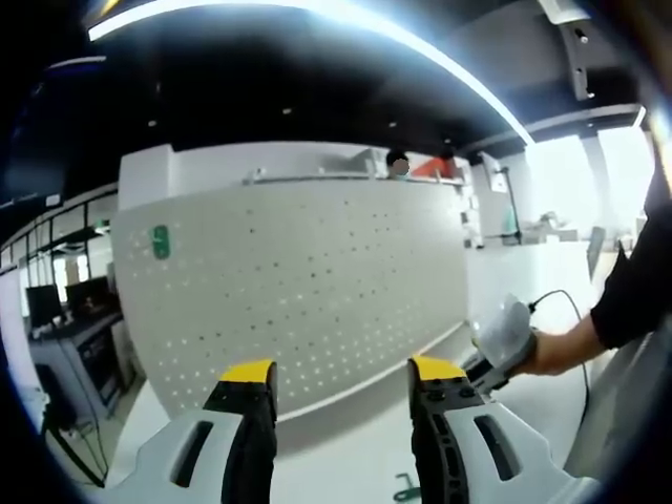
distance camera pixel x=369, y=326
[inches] About 14.6 in
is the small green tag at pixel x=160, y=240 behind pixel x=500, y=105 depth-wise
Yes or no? No
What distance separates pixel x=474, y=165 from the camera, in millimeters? About 4449 mm
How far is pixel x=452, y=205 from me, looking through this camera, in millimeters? About 496 mm
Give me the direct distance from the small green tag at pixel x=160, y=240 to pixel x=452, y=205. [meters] About 0.592 m
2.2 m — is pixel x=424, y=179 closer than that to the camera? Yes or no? No
